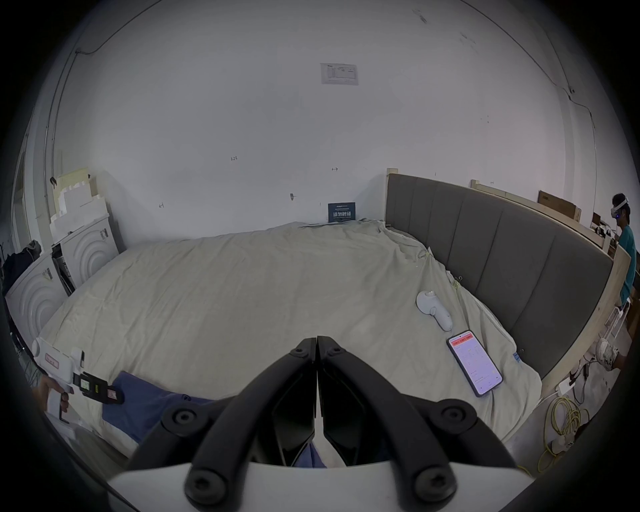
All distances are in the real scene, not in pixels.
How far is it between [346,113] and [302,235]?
78.8 centimetres

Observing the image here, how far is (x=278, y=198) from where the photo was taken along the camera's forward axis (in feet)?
3.664

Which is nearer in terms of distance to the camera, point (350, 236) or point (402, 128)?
point (350, 236)

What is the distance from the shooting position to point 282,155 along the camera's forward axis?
100.4 centimetres

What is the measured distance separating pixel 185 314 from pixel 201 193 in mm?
904

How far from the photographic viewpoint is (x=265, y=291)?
55.8 centimetres

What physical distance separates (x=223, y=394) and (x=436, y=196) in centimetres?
85.0

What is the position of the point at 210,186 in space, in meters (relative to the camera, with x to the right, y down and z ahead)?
(-0.700, -0.448, 1.026)

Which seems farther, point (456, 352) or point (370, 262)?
point (370, 262)

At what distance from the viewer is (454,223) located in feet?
1.664

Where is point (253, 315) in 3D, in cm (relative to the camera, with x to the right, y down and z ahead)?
(-17.7, 15.7, 46.6)

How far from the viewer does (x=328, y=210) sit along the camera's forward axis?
118.3cm

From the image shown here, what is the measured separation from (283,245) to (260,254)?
0.119 meters

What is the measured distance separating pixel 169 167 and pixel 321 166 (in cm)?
103.6

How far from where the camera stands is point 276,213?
3.791ft

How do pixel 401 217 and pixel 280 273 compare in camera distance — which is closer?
pixel 280 273

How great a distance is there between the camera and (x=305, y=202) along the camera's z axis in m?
1.147

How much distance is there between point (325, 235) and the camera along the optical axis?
94.3 centimetres

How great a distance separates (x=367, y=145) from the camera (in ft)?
3.319

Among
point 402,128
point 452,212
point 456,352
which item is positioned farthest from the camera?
point 402,128

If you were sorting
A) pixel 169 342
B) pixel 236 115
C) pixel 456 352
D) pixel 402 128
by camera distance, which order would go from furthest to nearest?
pixel 402 128, pixel 236 115, pixel 169 342, pixel 456 352

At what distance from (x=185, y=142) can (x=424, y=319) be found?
1.513 metres

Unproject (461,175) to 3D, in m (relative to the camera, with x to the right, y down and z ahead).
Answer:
(1.094, -0.626, 1.118)
